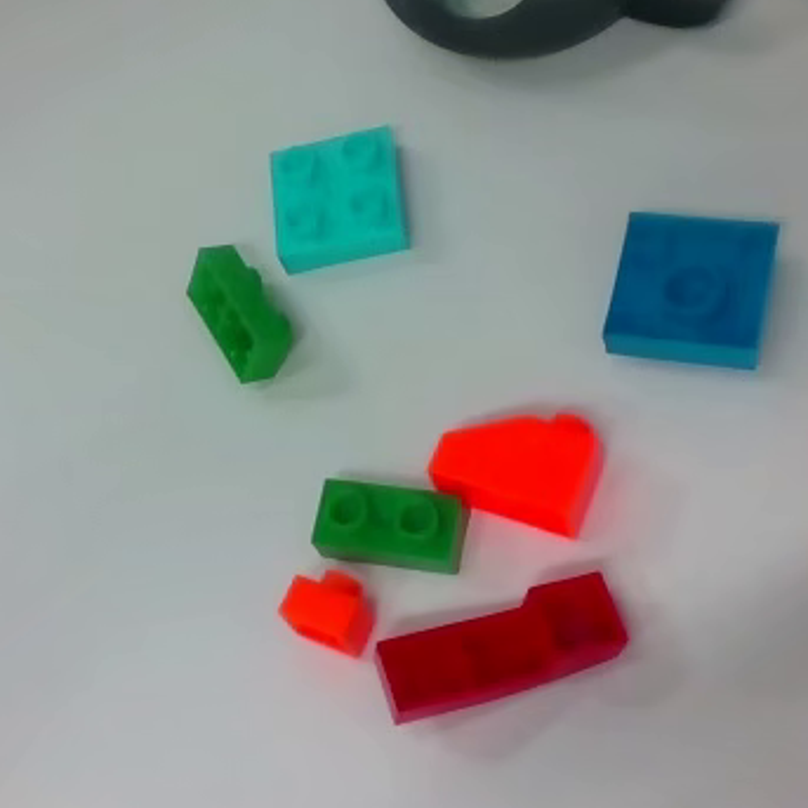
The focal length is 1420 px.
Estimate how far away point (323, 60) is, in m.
0.382
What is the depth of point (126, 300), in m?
0.367
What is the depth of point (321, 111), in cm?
37.5
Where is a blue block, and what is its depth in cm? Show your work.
Location: (691, 290)
Edges: (616, 281), (770, 297)
Apparent span = √((770 - 616)² + (297 - 281)²) = 155 px
Actual span ≈ 3.2 cm
Depth = focal length × actual span / apparent span = 1420 × 3.2 / 155 = 29.3 cm
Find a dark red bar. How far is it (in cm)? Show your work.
Location: (502, 646)
Edges: (384, 690), (620, 608)
Apparent span = √((620 - 384)² + (690 - 608)²) = 250 px
Actual span ≈ 5.0 cm
Depth = focal length × actual span / apparent span = 1420 × 5.0 / 250 = 28.4 cm
